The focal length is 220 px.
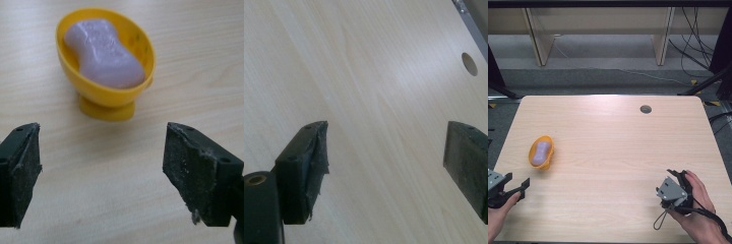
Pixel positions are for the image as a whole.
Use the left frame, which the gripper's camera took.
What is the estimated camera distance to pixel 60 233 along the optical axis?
0.131 meters

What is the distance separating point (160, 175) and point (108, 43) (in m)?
0.111

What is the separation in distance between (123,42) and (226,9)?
0.275 metres

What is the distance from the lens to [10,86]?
0.207 m

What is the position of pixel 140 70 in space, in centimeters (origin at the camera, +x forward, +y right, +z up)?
(17.1, 1.3, 3.9)

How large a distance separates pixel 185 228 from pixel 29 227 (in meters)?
0.098

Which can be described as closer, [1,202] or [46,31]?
[1,202]

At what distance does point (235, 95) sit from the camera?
24.5 centimetres

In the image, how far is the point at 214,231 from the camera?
0.149 metres

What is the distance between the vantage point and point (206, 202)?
0.079 meters

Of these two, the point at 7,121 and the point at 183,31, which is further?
the point at 183,31

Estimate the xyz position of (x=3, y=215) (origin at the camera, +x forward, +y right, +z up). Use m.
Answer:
(0.065, -0.037, -0.030)

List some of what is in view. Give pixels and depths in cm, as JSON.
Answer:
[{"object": "dish", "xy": [108, 63], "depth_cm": 16.4}]

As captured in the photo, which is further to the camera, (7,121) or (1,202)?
(7,121)

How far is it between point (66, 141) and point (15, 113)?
5.7 cm

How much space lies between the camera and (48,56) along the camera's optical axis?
24.8cm

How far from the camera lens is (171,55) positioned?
0.281m

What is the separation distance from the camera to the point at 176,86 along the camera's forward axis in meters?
0.241
